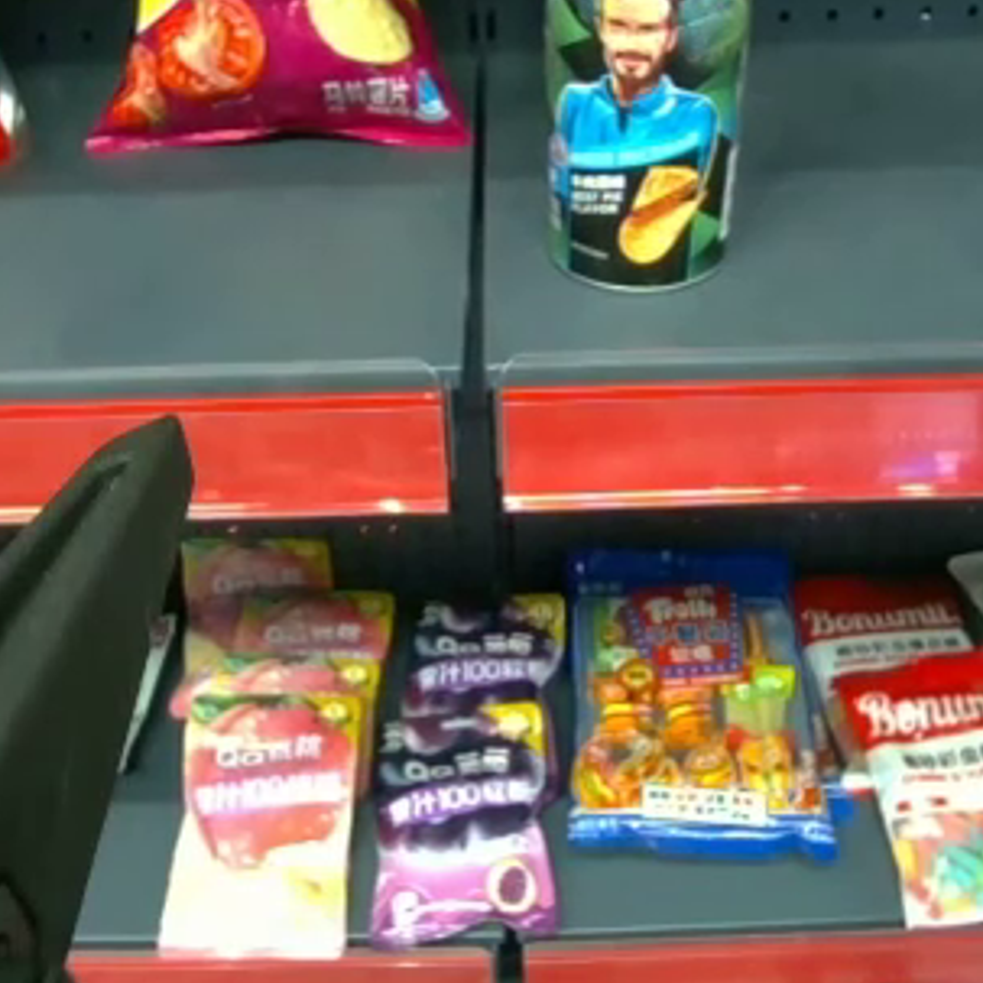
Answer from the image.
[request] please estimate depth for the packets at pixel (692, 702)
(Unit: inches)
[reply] about 28 in
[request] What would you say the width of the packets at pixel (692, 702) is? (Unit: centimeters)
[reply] about 16 cm
